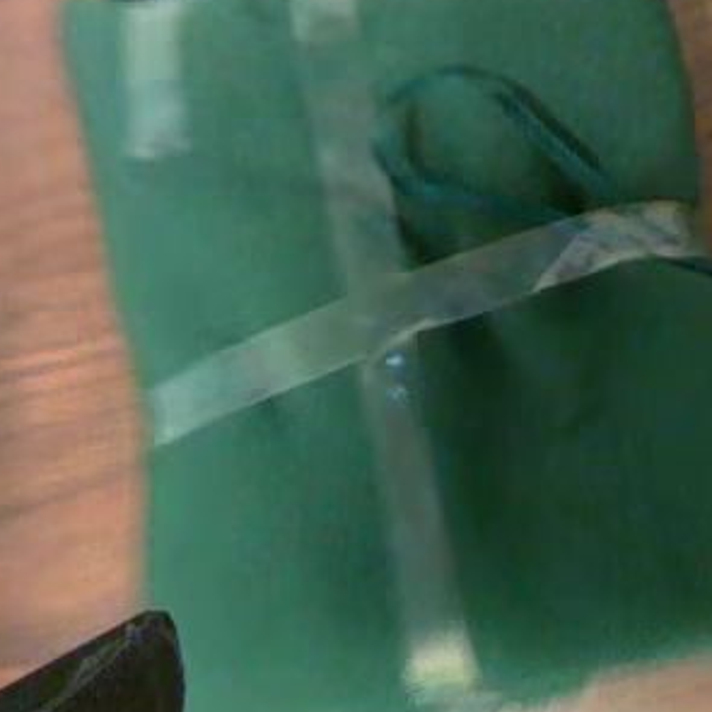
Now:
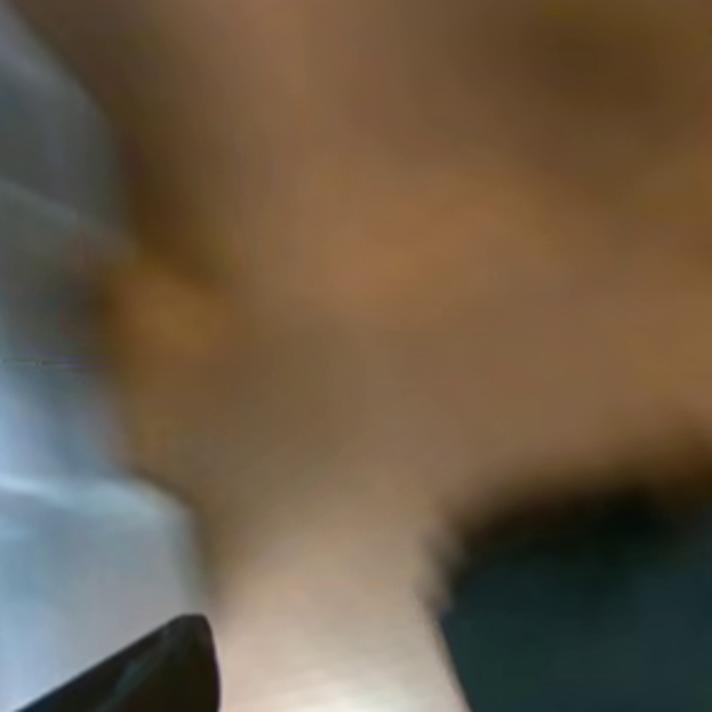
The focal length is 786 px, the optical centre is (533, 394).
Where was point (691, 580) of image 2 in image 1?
out of view
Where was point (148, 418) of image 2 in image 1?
out of view
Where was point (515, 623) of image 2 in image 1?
out of view
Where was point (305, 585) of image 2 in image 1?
out of view
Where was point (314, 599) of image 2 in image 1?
out of view
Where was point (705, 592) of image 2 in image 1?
out of view
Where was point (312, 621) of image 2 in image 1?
out of view
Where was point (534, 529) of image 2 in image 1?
out of view
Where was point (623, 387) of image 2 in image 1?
out of view
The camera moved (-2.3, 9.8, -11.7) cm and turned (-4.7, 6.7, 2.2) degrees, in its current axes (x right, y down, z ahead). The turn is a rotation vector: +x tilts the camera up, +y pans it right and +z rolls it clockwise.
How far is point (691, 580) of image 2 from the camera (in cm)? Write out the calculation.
Same point in image 1: out of view, so can't triangulate
Estimated depth ≈ 25.4 cm
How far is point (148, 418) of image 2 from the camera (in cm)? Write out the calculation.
Same point in image 1: out of view, so can't triangulate
Estimated depth ≈ 29.3 cm
